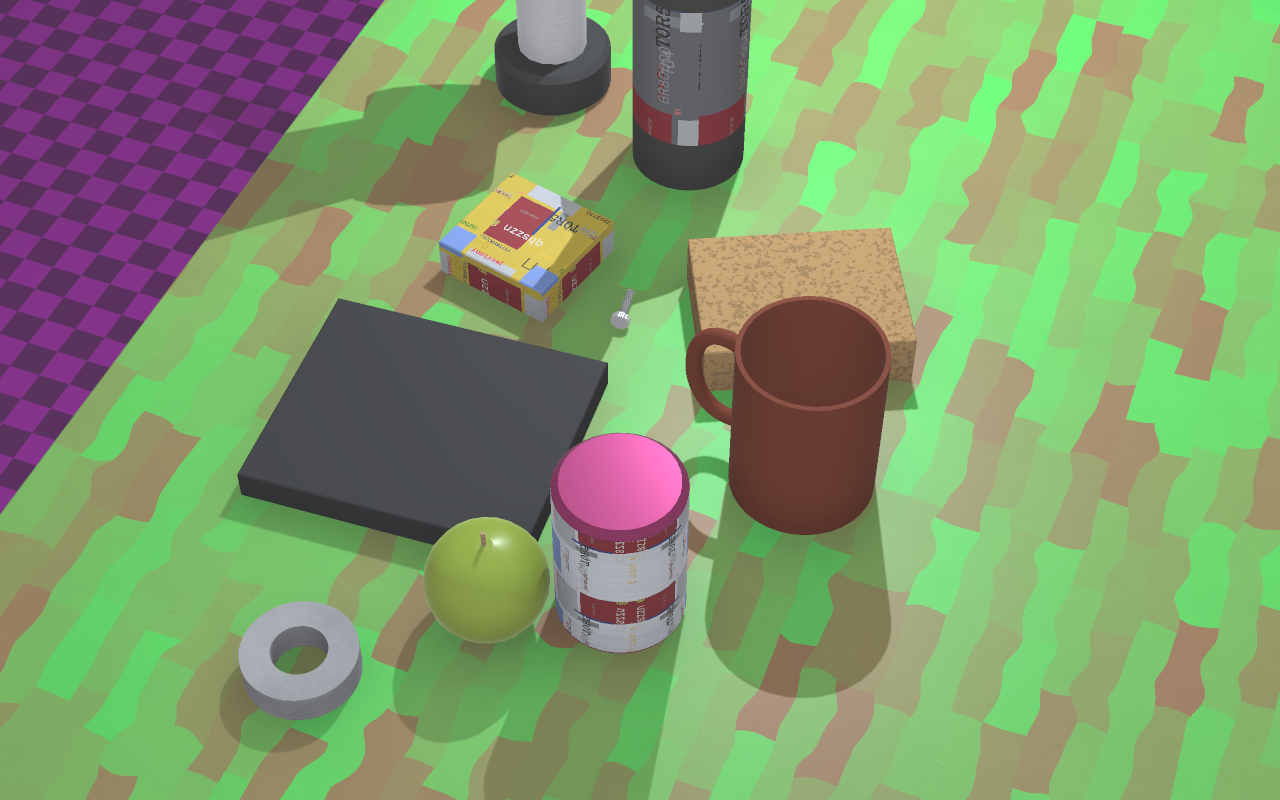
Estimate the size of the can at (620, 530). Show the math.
Physical size ≈ 12.5 cm
Opposite edges: (620, 433), (620, 652)
Size in the image = 652 - 433 = 219 px
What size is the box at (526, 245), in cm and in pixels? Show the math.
Physical size ≈ 8.8 cm
Opposite edges: (466, 216), (587, 276)
Size in the image = sqrt((587 - 466)^2 + (276 - 216)^2) = 135 px
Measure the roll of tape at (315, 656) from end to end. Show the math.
Physical size ≈ 6.5 cm
Opposite edges: (242, 675), (359, 646)
Size in the image = sqrt((359 - 242)^2 + (675 - 646)^2) = 121 px
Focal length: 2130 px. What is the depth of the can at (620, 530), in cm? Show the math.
Depth = focal length * physical size / size in the image = 2130 * 12.5 / 219 = 121.6 cm
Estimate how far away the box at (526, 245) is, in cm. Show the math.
Depth = focal length * physical size / size in the image = 2130 * 8.8 / 135 = 138.8 cm
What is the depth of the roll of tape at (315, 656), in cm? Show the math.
Depth = focal length * physical size / size in the image = 2130 * 6.5 / 121 = 114.4 cm
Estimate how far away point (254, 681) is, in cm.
115.2
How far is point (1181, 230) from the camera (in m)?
1.41
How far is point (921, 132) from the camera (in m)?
1.48
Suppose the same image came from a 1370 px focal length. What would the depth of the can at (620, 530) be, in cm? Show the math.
Depth = focal length * physical size / size in the image = 1370 * 12.5 / 219 = 78.2 cm
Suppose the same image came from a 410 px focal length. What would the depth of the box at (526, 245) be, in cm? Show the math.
Depth = focal length * physical size / size in the image = 410 * 8.8 / 135 = 26.7 cm
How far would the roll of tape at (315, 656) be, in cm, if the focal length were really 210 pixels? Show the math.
Depth = focal length * physical size / size in the image = 210 * 6.5 / 121 = 11.3 cm
